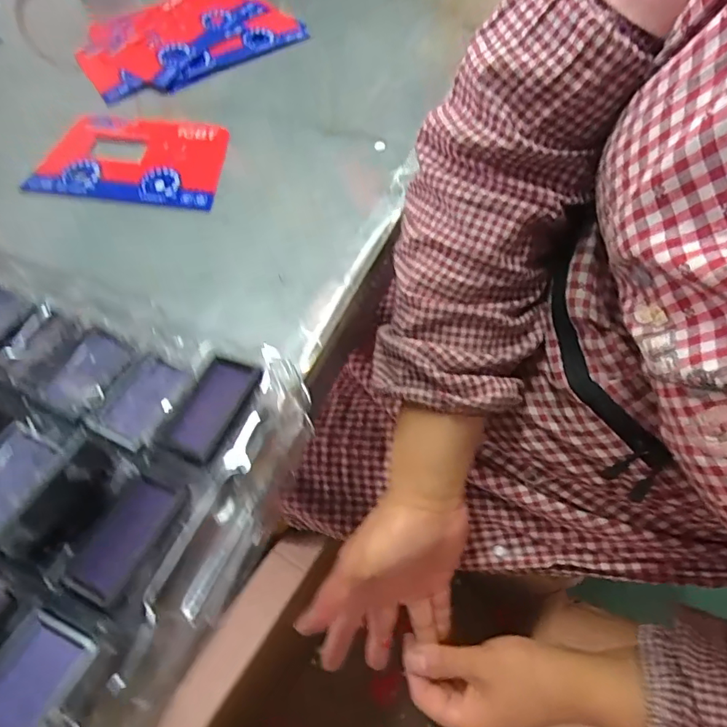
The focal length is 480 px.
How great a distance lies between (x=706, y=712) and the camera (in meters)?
0.274

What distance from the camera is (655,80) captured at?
0.668 feet

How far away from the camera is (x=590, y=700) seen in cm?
30.5

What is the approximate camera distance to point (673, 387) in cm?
21.4

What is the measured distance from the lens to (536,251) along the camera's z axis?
0.963 feet

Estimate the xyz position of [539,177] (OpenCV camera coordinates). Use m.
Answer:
(0.095, -0.100, 0.263)

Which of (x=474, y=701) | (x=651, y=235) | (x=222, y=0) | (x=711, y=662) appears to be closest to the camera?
(x=651, y=235)

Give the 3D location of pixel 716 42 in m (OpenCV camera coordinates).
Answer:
(0.127, -0.116, 0.177)

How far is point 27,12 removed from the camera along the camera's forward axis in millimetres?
576

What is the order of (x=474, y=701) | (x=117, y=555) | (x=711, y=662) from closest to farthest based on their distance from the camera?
(x=117, y=555)
(x=711, y=662)
(x=474, y=701)

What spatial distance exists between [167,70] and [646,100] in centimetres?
37.8

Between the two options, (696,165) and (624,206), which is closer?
(696,165)

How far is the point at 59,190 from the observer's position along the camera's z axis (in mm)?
361

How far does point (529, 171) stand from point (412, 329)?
108 millimetres

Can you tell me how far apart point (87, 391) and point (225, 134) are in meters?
0.261

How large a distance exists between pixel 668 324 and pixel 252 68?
0.399m

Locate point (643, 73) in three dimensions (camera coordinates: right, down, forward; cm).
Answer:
(12.5, -13.0, 22.0)

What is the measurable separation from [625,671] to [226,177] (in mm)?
435

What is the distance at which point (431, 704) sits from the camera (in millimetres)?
345

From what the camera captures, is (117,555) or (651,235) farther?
(651,235)

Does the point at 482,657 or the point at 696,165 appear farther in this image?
the point at 482,657

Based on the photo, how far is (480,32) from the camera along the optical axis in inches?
9.74
